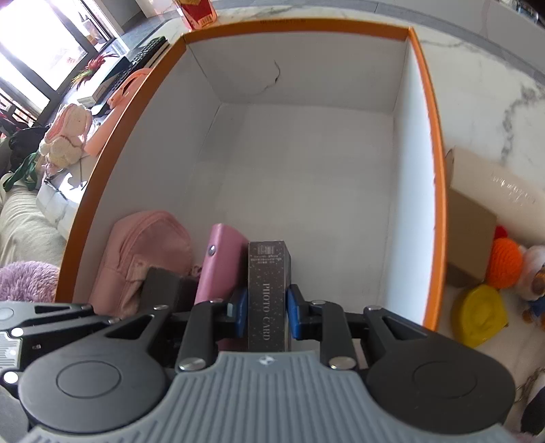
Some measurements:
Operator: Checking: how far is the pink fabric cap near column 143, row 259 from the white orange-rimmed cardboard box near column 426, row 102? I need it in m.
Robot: 0.211 m
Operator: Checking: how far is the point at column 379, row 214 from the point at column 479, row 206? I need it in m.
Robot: 0.090 m
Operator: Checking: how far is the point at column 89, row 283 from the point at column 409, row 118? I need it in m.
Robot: 0.269 m
